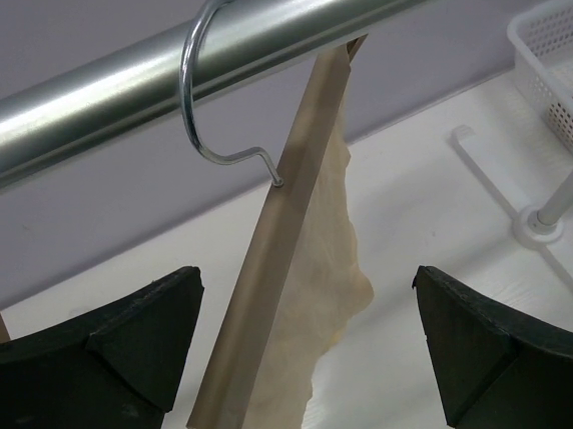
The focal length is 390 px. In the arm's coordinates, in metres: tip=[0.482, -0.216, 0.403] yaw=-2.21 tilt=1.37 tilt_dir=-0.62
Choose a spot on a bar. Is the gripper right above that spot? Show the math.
Bar: pixel (267, 30)
Where the gripper would land: (351, 383)
Error right in the image ≈ 0.001 m
Error up in the image ≈ 0.034 m
Image right, in the arm's axes = (cos(yaw), sin(yaw)) = (cos(-2.21), sin(-2.21)) = (-0.597, -0.803)
Image up, in the arm's axes = (-sin(yaw), cos(yaw)) = (0.803, -0.597)
Move = error right · image right + error up · image up = 0.001 · (-0.597, -0.803) + 0.034 · (0.803, -0.597) = (0.027, -0.021) m
Goal = tip + move = (0.482, -0.216) + (0.027, -0.021) = (0.509, -0.237) m
Distance to move = √(0.027² + (-0.021)²) = 0.034 m
Lined up (within 0.02 m)? 0.034 ≥ 0.02, so no
